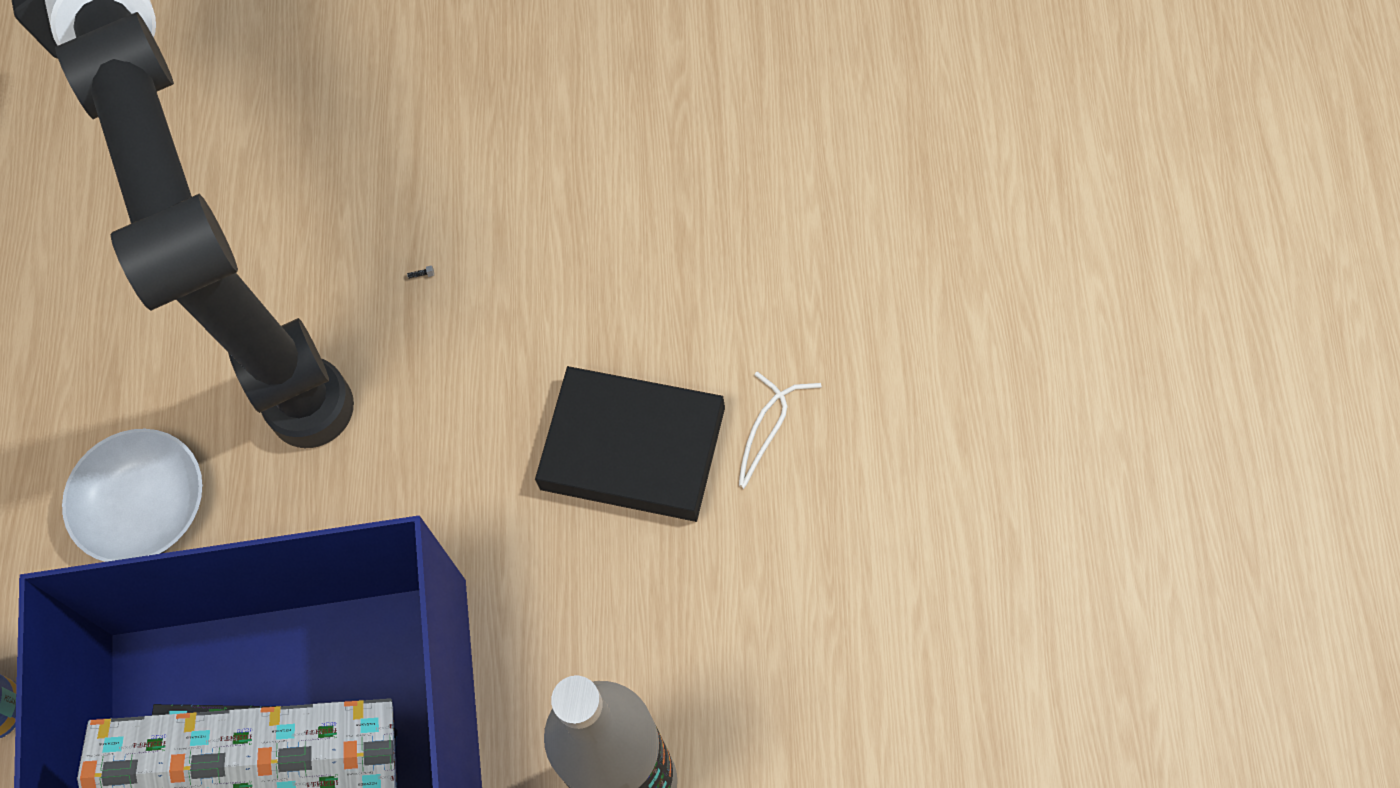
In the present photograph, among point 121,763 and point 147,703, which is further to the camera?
point 147,703

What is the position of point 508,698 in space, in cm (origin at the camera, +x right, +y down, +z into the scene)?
(-15.4, 24.5, 138.1)

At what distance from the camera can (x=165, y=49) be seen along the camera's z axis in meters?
1.646

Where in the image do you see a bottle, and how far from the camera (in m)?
(605, 738), 1.125 m

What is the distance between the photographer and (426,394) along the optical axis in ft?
4.881

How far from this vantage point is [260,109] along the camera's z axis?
1612 mm

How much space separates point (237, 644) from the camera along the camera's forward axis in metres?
1.412

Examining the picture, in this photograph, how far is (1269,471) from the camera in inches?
55.34

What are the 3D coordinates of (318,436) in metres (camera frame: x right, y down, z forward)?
(-0.323, 0.036, 1.455)

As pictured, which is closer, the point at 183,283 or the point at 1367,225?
the point at 183,283

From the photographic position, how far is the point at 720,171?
155.0cm

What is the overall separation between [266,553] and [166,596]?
0.392 feet

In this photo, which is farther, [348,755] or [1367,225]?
[1367,225]

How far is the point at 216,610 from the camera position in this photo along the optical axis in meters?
1.398

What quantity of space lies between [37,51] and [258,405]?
518mm

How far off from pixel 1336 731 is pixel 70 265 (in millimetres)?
1152

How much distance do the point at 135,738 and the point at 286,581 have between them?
19.6cm

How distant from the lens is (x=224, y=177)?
1586mm
